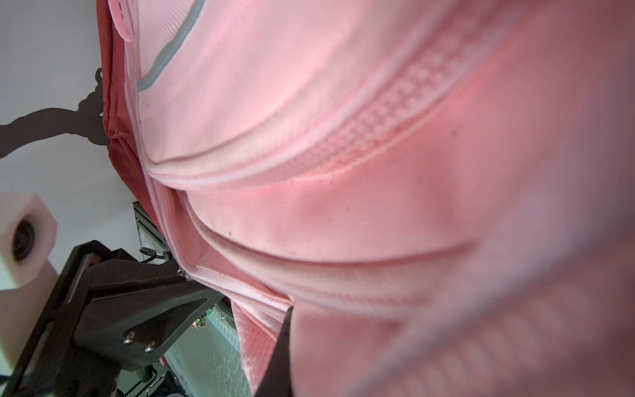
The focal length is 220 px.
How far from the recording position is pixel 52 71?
46.4 centimetres

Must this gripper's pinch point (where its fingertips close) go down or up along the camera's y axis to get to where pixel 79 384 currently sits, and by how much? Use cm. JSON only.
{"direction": "down", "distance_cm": 5.0}

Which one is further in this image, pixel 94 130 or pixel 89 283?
pixel 94 130

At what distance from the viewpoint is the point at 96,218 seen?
57.3cm

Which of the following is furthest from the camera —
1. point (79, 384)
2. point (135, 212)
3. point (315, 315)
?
point (135, 212)

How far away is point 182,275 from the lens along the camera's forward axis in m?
0.155

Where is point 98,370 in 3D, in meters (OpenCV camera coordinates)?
(-0.132, 0.103, 0.138)

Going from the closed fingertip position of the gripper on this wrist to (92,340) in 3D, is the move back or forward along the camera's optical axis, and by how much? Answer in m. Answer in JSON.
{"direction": "forward", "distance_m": 0.032}

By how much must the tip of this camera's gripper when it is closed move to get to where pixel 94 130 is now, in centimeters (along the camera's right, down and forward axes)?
(-52.4, -19.3, 44.1)

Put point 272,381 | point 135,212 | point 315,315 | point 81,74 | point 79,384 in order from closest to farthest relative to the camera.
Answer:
point 272,381 < point 315,315 < point 79,384 < point 81,74 < point 135,212

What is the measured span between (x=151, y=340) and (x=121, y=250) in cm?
7.0

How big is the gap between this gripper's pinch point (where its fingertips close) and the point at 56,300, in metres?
0.165

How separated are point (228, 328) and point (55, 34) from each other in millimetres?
655

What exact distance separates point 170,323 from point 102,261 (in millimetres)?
68

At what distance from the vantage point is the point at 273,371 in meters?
0.064

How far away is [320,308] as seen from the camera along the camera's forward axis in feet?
0.279

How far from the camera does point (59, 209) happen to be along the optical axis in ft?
1.692

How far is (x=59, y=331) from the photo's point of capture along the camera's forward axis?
12.5 cm

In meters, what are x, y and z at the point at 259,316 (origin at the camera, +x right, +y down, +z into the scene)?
(-0.027, 0.060, 0.116)

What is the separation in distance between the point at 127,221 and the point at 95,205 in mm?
82

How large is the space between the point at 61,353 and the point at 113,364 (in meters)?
0.044

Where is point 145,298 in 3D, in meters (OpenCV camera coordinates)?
(-0.107, 0.063, 0.143)

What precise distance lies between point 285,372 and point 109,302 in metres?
0.140

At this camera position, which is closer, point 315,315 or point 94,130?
point 315,315

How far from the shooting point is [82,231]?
1.829ft

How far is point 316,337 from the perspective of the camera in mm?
75

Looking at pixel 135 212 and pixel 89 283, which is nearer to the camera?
pixel 89 283
